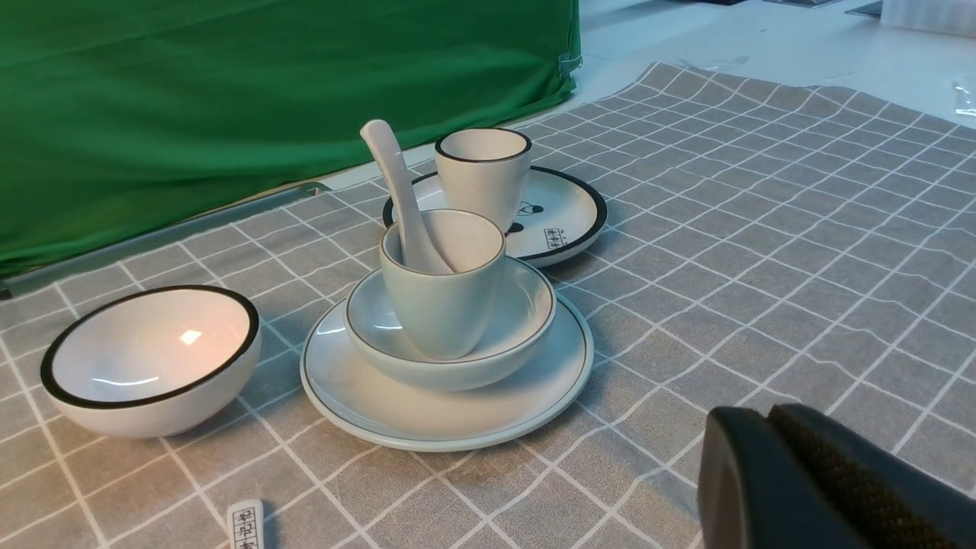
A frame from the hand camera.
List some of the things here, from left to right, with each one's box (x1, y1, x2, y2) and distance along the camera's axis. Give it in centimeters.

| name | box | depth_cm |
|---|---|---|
| green cloth | [0, 0, 580, 275] | 56.3 |
| white bowl black rim | [40, 284, 259, 409] | 35.5 |
| white spoon | [360, 120, 453, 274] | 41.8 |
| white utensil handle | [360, 120, 420, 219] | 39.1 |

